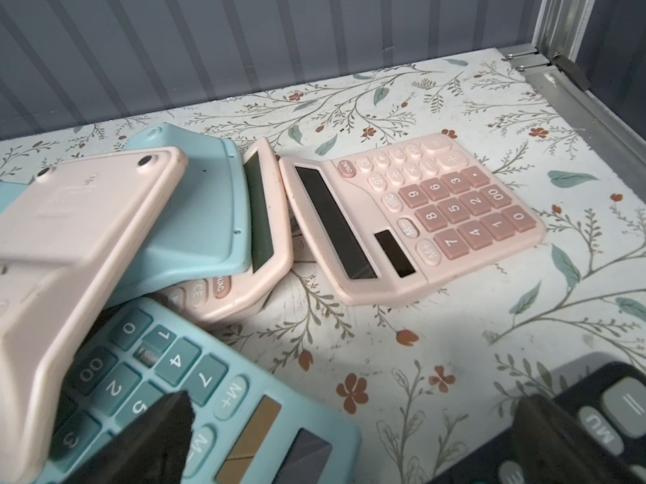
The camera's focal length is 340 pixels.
**Question:** If pixel size alone were used to judge real size, would that method overestimate or underestimate the blue calculator located at (252, 445) relative to the pink calculator located at (422, 212)?
**Answer:** overestimate

**Question:** Which way should I push the blue calculator located at (252, 445) to get it farther from the pink calculator located at (422, 212): left or right, from the camera's view?
**Answer:** left

**Question:** If the gripper moved left, as seen from its wrist camera, would that carry it toward the pink calculator located at (422, 212)?
**Answer:** no

**Question:** Suppose you skip the pink calculator located at (422, 212) except when it is farther from the camera than the blue calculator located at (252, 445). Do you skip the pink calculator located at (422, 212)?
**Answer:** no

**Question:** Ranked by vertical place in the image, with rank 1 nearest the top edge, which of the blue calculator located at (252, 445) or the pink calculator located at (422, 212) has the lower-numbered rank?
**Answer:** the pink calculator

**Question:** Judged from the camera's view, is the sentence 'the blue calculator located at (252, 445) is not on the gripper's left' true or false?
**Answer:** false

